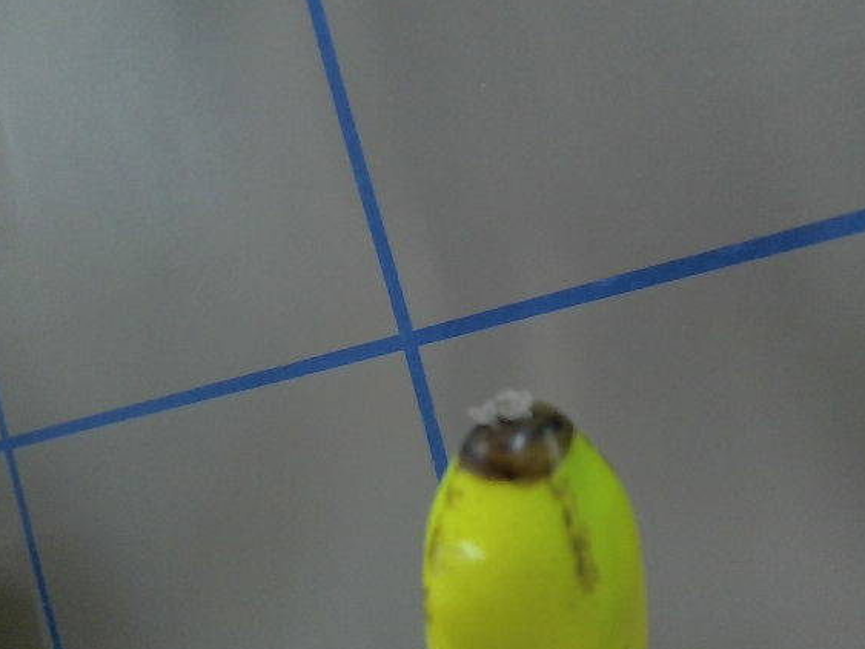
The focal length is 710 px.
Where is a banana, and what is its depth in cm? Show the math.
Location: (535, 585)
Opposite edges: (426, 538), (638, 538)
Size in pixels = 638 - 426 = 212 px
Physical size: about 3.4 cm
Distance from the camera = focal length * physical size / size in pixels = 710 * 3.4 / 212 = 11.4 cm
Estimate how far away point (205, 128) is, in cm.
47.5
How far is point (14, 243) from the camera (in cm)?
56.3
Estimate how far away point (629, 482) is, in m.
0.379
